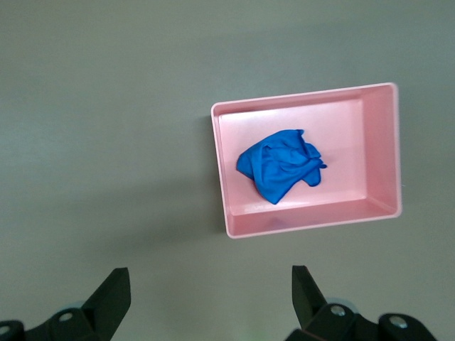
Query: Please give the horizontal and the vertical move that line up the jaws with the cloth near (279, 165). In inches, please.
Result: 4.5 in to the right / 1.0 in up
Query: How far forward along the gripper's pointing direction does the cloth sit relative to the gripper's fingertips? In inches, please.
Result: ~15.6 in
